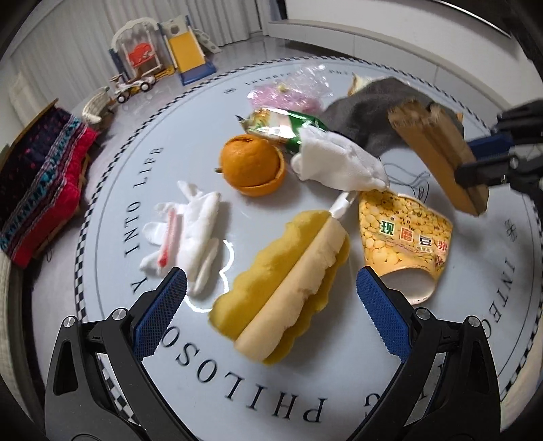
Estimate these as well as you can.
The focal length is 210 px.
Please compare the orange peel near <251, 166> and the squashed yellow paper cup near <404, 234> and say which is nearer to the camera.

Pretty sure it's the squashed yellow paper cup.

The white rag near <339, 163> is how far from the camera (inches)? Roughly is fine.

Around 6 in.

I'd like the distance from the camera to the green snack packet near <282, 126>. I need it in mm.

The camera is 186 mm from the green snack packet near <282, 126>.

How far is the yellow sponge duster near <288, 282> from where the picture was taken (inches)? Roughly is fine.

I'd say 4 in.

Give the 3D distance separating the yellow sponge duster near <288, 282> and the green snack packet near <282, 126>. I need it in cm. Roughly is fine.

I get 14 cm.

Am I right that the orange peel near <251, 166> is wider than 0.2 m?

No.

